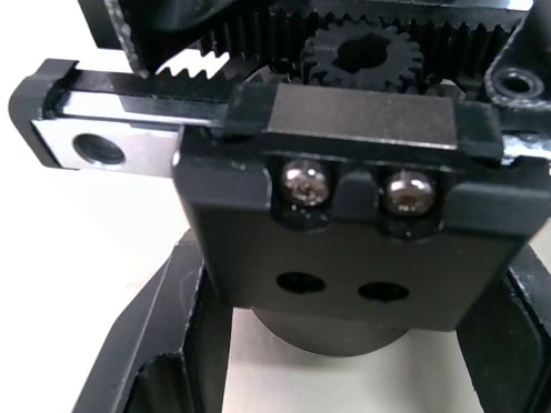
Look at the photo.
**Give an estimate of the distance between point <508, 305> and point <456, 281>. In cm, please. Reply in plain English.**
Best guess: 2 cm.

**Give an estimate of the distance between point <119, 264> and point <312, 346>. In cm, please. Reply in plain English.**
Best guess: 5 cm.

**Give an estimate of the distance between point <214, 349> and point <407, 406>. In cm, please. Reply in plain English.**
Best guess: 5 cm.

**Tell me the distance from the viewpoint to point <214, 349>. In cm, please. Reply in plain English.**
I'd estimate 7 cm.

**Does point <407, 406> sit beyond the 17 cm mark from the camera? True or false?**
false

**From where this photo was taken, how far away is point <312, 346> (cm)? Reply in plain English.**
It's about 9 cm away.

**What's the depth of point <508, 305> in this frame (cm)? Reply in plain English.**
Looks like 6 cm.

